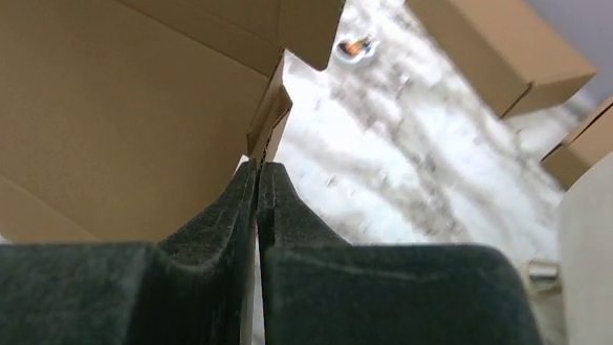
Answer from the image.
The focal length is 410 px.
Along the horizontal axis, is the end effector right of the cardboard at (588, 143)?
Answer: no
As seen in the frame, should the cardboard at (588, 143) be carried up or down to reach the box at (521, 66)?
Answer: up
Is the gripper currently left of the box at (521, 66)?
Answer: yes
